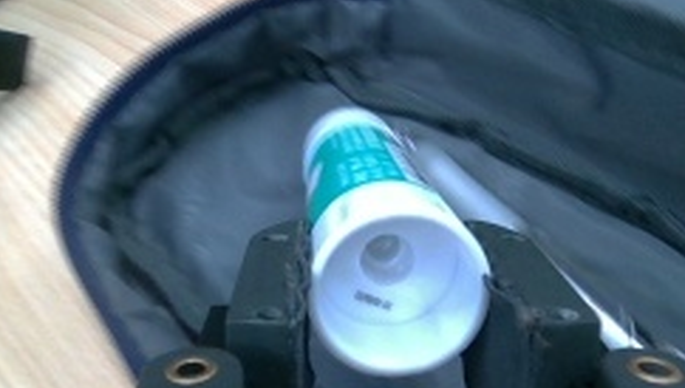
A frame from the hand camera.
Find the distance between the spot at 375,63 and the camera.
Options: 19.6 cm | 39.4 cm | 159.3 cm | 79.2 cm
19.6 cm
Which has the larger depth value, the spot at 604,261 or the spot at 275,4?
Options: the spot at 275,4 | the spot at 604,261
the spot at 275,4
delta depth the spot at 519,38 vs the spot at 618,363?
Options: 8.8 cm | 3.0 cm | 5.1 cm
8.8 cm
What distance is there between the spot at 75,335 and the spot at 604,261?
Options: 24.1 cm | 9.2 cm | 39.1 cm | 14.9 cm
14.9 cm
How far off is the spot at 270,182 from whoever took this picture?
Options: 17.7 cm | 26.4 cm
17.7 cm
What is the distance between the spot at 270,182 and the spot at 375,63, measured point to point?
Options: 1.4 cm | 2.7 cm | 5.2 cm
5.2 cm
